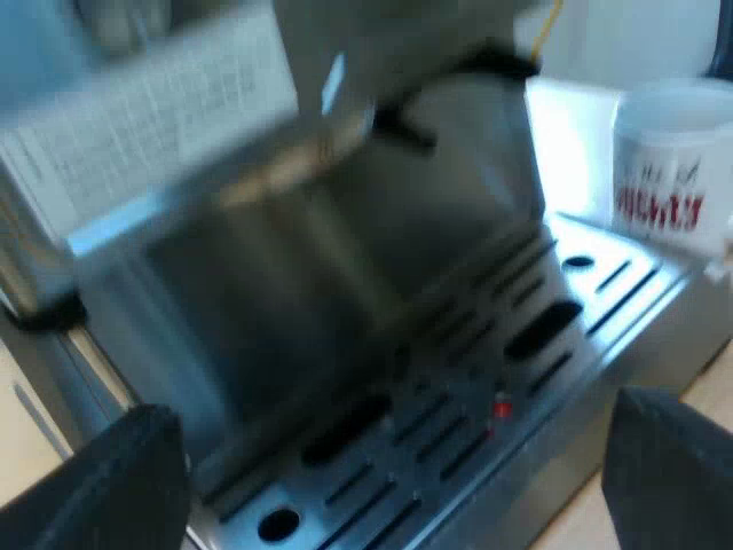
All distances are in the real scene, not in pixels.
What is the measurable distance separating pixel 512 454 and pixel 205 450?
14.6 centimetres

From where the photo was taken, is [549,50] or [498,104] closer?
[498,104]

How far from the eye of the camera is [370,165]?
0.352 m

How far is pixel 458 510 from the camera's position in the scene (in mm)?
294

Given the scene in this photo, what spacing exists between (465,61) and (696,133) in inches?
9.60

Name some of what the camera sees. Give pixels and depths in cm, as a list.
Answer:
- pale sheet (160, 115): 15.8 cm
- white mug (674, 160): 42.0 cm
- espresso machine (344, 298): 36.9 cm

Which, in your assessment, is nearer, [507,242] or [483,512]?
[483,512]

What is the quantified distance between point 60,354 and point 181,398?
0.199ft

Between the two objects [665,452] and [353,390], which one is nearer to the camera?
[665,452]

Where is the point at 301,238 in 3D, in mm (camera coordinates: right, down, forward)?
(-36, -26, 338)

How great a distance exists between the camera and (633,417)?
107mm

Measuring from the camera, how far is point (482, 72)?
0.307 metres

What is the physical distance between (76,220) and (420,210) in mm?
251

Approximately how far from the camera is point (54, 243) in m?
0.153

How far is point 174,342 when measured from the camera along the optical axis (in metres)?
0.309

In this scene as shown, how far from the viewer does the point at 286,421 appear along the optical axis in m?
0.355

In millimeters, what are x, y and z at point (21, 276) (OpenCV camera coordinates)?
(-78, -3, 153)

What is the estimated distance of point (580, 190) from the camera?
57.0 cm
